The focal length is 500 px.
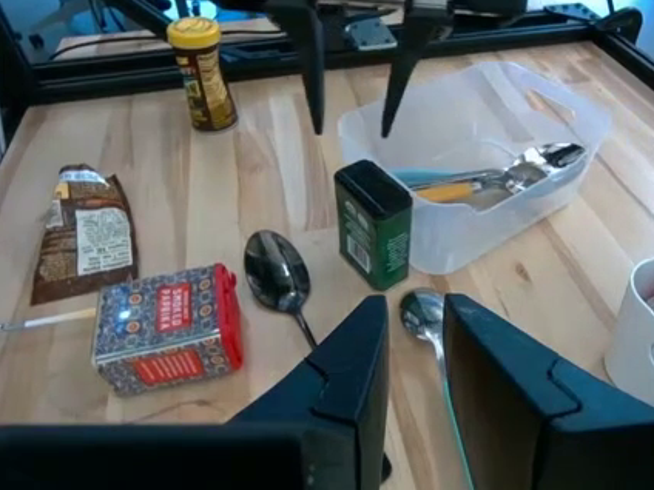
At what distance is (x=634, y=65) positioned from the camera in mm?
588

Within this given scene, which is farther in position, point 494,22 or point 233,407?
point 233,407

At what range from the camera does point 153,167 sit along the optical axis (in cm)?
51.4

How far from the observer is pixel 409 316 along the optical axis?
0.354 metres

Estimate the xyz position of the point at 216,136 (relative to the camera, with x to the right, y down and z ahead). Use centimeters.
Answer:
(-11.5, -11.6, 54.5)

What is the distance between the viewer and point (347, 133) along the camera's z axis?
43.6cm

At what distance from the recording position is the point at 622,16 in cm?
62.4

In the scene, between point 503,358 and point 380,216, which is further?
point 380,216

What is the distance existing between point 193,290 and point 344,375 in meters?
0.283

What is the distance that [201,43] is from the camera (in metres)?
0.483

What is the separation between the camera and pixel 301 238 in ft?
1.405

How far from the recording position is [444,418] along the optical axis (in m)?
0.308

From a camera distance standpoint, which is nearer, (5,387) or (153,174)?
(5,387)

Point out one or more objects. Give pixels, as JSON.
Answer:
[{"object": "clear plastic tray", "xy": [503, 194]}]

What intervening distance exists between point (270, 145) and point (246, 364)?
0.257 meters

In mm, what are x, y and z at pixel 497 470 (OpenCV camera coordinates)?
(26, 34, 73)

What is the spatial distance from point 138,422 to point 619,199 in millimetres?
427

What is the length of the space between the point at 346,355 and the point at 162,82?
617 millimetres
